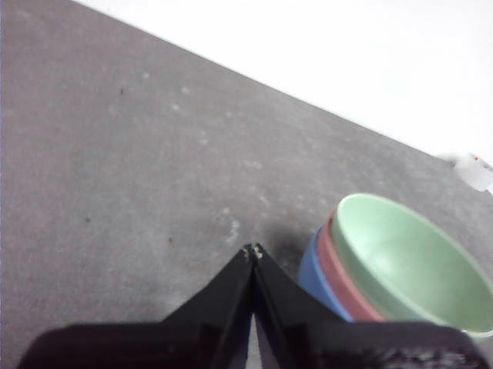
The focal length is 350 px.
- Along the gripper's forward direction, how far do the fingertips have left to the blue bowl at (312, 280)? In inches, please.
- About 5.0 in, forward only.
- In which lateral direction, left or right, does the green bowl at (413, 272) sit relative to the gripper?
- The answer is right.
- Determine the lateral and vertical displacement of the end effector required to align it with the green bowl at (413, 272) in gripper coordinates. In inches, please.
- It's 6.4 in right and 5.4 in down.
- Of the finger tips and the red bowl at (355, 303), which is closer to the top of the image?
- The finger tips are nearer the top of the image than the red bowl at (355, 303).
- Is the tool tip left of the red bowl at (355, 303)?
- Yes
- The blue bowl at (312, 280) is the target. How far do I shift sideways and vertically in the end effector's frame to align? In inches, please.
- Move 1.9 in right and 4.0 in down.
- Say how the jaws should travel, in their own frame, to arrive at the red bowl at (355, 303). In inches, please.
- Move the gripper 2.9 in right, 3.7 in down and 3.5 in forward.
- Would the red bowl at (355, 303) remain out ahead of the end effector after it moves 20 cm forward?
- No
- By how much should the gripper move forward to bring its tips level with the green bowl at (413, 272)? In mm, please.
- Something like 189 mm.
